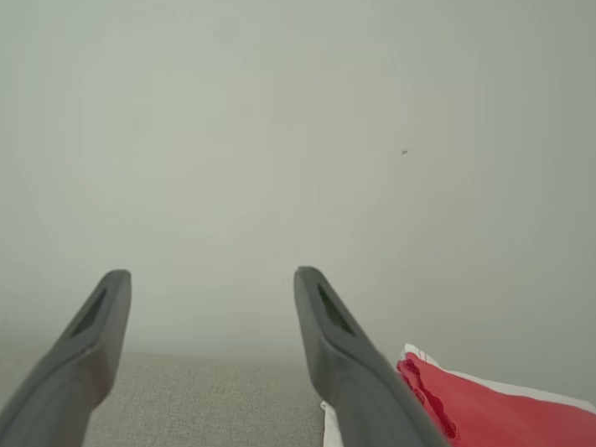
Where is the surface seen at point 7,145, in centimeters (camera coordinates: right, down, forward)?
(-35.2, -9.8, 45.9)

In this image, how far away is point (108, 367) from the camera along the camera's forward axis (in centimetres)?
8.0

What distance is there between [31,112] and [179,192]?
19.7 cm

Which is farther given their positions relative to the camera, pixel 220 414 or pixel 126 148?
pixel 126 148

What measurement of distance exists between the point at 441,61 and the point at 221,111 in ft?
0.793

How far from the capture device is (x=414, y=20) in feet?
1.567

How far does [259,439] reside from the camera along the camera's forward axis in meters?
0.295

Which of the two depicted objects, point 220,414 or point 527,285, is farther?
point 527,285

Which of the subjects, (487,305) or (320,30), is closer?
(320,30)

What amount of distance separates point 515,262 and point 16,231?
2.083 feet

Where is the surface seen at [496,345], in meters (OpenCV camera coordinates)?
(0.261, 0.163, 0.581)

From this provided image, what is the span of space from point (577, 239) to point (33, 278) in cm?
69.2

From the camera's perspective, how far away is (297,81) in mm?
480

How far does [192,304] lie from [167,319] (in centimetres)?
4.3

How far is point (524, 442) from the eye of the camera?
284 millimetres

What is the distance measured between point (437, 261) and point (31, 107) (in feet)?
1.722

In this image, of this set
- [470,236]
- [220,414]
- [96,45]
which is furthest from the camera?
[470,236]

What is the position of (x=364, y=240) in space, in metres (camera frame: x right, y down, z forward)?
(0.079, 0.022, 0.530)

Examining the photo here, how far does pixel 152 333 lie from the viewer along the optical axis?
0.533 meters

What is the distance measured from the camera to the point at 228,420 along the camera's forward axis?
31.0 cm

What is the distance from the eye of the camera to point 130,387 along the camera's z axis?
1.080ft

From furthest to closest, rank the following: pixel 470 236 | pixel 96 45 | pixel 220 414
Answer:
pixel 470 236, pixel 96 45, pixel 220 414

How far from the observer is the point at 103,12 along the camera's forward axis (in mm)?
442
